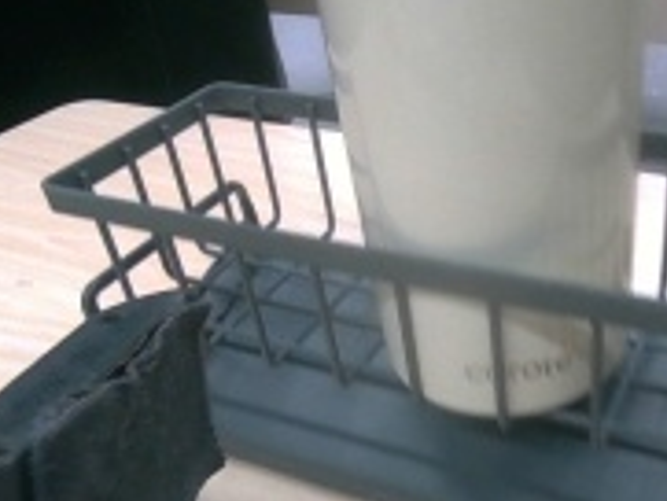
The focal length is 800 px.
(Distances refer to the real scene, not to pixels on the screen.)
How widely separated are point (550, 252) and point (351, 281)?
0.430 feet

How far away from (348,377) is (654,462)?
0.109 meters

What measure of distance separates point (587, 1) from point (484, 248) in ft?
0.209

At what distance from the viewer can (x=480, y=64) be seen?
175 millimetres

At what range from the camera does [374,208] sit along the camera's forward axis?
0.216 metres

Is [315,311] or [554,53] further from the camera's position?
[315,311]

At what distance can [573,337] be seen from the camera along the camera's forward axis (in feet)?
0.696

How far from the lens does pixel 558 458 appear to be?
241 millimetres

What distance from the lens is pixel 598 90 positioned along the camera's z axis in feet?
0.598

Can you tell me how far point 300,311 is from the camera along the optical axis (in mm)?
317

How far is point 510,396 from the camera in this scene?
0.222m

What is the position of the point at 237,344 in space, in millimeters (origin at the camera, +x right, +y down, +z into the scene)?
(-35, 36, 316)

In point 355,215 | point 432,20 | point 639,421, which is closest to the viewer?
point 432,20

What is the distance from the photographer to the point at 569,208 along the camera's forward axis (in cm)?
19.4

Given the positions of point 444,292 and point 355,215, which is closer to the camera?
point 444,292

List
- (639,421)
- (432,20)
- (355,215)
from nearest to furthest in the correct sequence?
(432,20), (639,421), (355,215)

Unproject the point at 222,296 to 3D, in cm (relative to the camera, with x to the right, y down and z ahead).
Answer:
(-4.3, 1.9, 33.5)

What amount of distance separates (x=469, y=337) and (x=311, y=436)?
0.086 meters

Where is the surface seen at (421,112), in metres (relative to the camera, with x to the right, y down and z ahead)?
(0.021, -0.032, 0.187)

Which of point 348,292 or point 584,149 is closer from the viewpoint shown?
point 584,149

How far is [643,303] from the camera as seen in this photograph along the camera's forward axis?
0.173 metres

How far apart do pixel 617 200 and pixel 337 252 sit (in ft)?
0.247

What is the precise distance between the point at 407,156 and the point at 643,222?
25.1 centimetres
